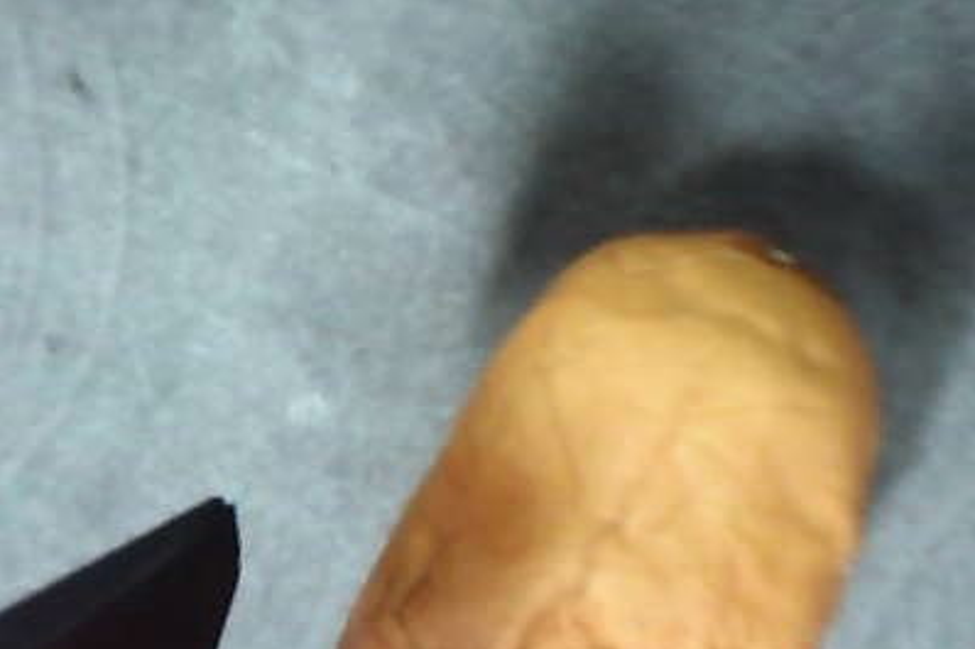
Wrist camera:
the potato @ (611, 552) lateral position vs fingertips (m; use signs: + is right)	-0.004
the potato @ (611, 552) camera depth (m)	0.114
